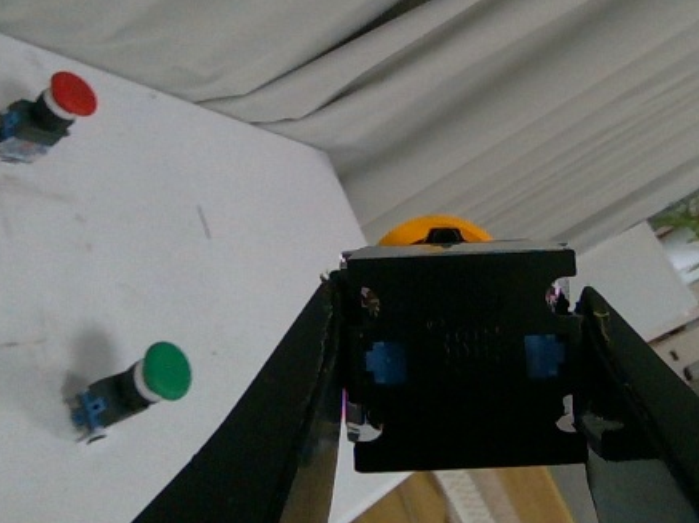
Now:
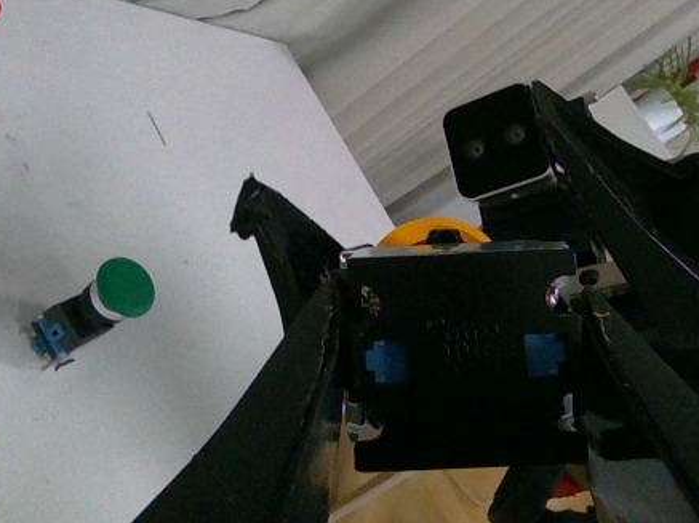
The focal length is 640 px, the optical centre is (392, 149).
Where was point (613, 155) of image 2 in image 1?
moved
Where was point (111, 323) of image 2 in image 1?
[147, 404]
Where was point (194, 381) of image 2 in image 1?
hidden
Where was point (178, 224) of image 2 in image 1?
[212, 315]
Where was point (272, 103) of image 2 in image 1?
[309, 207]
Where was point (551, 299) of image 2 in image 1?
on the gripper
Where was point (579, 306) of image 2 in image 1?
on the gripper
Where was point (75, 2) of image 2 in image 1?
[149, 100]
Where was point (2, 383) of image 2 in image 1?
[41, 449]
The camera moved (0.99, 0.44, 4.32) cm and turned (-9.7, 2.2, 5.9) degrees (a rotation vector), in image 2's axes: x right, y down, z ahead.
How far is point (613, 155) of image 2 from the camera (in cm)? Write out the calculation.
Same point in image 1: it moved, so can't triangulate
Estimated depth: about 18.6 cm
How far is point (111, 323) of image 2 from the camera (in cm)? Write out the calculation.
Same point in image 1: (147, 404)
Lens distortion: small
Corrected for the turn = (147, 404) rotated by (9.7, -2.2, -5.9) degrees = (154, 312)
Disparity in x = 154 - 111 = 43 px
Pixels from centre = 154 - 392 = -238 px
Depth = (focal length * move right - pixels from centre * move ahead) / disparity = (640 * 0.99 - (-238) * 4.32) / 43 = (633.6 - (-1028.16)) / 43 = 1661.76 / 43 = 38.6 cm
